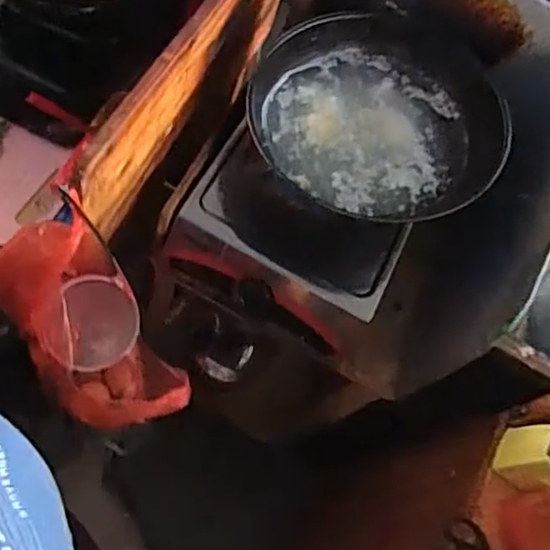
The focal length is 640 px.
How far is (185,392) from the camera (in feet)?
2.364

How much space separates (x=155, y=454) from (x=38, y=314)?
737 mm

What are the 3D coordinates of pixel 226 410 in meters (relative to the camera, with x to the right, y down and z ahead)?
(-0.114, 0.295, 1.448)

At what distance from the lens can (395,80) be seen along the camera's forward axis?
0.898m

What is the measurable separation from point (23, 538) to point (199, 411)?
1080mm

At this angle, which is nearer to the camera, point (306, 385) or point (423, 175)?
point (423, 175)

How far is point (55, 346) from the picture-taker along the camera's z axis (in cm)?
74.0

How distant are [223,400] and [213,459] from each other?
12.8 centimetres

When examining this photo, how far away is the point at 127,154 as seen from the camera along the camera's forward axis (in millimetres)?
678

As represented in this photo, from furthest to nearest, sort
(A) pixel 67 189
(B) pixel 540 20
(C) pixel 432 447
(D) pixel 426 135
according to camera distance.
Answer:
(C) pixel 432 447, (D) pixel 426 135, (B) pixel 540 20, (A) pixel 67 189

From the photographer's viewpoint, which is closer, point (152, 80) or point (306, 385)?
point (152, 80)

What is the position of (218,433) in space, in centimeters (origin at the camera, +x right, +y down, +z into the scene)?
(-13.1, 34.6, 145.0)

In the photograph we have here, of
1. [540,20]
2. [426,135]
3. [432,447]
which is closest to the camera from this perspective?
[540,20]

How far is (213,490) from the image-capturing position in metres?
1.441

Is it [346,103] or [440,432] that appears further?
[440,432]

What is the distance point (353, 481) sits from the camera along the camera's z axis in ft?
4.627

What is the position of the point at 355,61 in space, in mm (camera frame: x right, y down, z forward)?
(108, -296, 886)

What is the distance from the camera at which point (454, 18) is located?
835 millimetres

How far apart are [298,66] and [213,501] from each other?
3.194 ft

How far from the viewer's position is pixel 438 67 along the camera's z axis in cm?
88.2

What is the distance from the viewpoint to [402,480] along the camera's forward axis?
137.8cm

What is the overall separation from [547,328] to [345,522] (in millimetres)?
707

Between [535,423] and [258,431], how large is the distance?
0.784m
